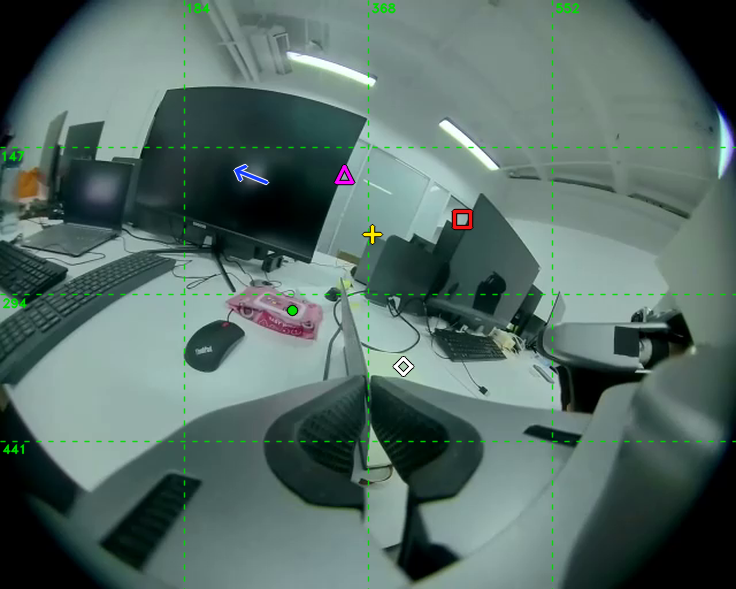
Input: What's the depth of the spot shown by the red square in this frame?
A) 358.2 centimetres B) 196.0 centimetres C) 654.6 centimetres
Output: A
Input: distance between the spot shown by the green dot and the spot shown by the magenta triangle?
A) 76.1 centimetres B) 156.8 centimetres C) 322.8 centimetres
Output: C
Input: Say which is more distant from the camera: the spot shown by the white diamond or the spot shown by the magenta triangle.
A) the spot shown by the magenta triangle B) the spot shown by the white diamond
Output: A
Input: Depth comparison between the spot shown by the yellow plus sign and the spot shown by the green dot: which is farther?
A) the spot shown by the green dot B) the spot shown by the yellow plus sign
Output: B
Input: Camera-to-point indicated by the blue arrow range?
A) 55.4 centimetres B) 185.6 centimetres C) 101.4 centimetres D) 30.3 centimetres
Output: D
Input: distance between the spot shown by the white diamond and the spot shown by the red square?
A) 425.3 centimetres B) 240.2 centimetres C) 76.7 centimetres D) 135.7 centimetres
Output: A
